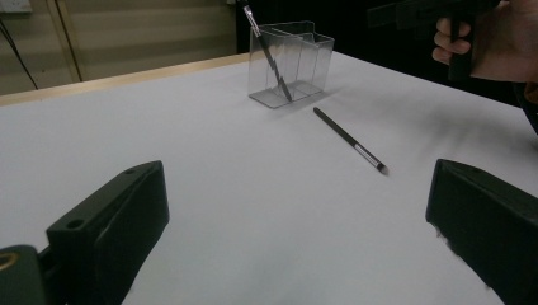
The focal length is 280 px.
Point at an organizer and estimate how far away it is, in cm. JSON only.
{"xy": [300, 47], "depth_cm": 37.1}
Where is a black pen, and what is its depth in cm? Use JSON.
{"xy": [336, 128], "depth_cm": 36.0}
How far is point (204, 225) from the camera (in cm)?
21.8
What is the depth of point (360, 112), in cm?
41.7
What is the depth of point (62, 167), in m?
0.257
